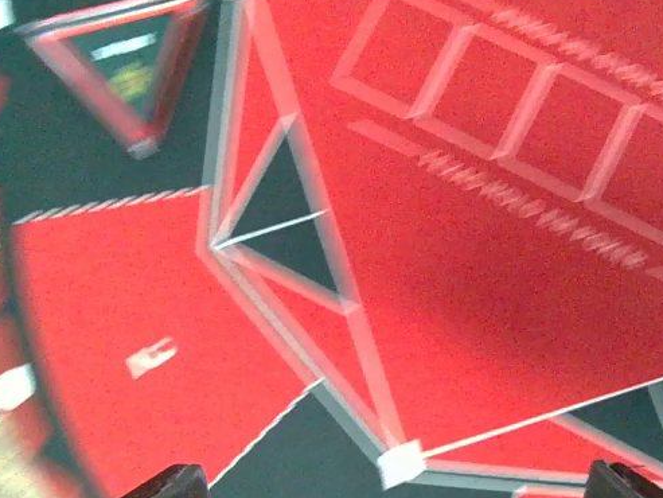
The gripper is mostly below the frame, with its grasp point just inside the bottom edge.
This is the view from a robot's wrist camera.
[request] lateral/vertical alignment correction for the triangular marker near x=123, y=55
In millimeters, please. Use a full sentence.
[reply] The end effector points straight at the triangular marker near x=123, y=55 after shifting 111mm left and 74mm up.
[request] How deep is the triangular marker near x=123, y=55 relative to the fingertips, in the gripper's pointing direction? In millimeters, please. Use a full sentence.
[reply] The triangular marker near x=123, y=55 lies ahead of the gripper tips, along the gripper axis, by 161mm.
